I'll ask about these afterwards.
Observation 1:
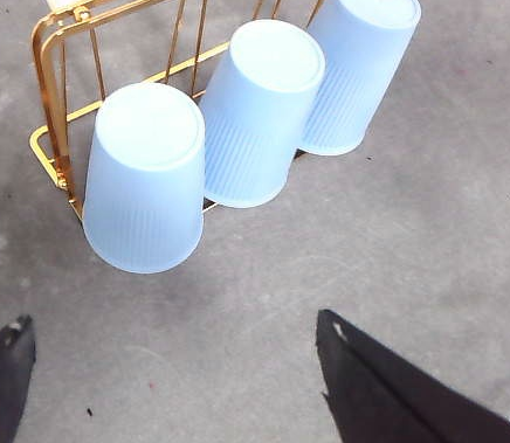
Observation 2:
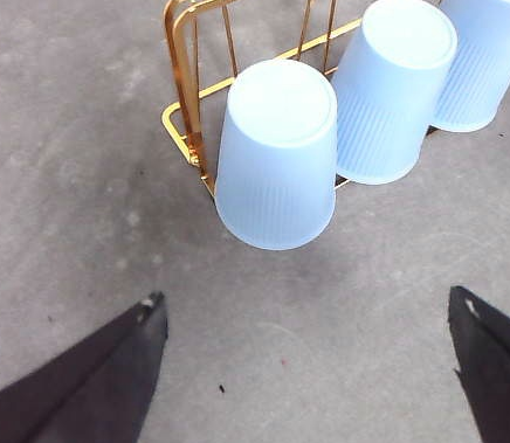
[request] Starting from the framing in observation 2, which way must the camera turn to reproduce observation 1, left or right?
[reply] right
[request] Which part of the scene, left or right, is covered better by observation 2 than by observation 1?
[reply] left
